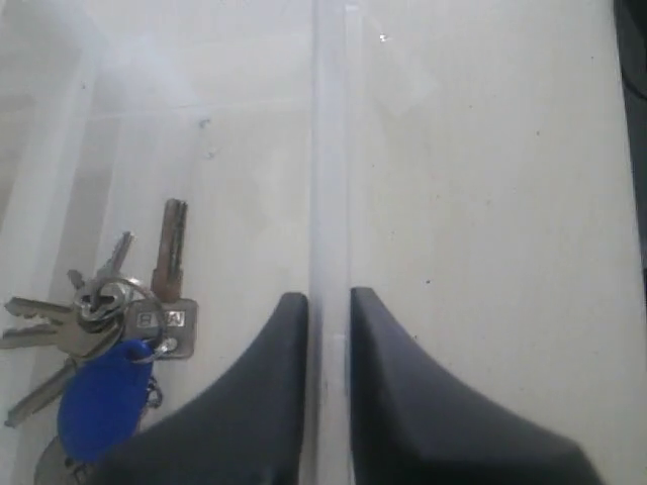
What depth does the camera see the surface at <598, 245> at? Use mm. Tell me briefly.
Maybe 225 mm.
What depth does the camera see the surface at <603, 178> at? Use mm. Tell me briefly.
Maybe 236 mm.
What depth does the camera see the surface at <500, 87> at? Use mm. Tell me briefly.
Maybe 268 mm.
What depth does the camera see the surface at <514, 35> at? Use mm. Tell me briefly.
Maybe 279 mm.
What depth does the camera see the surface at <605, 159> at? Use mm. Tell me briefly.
Maybe 239 mm.
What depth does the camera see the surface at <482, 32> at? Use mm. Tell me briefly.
Maybe 285 mm.
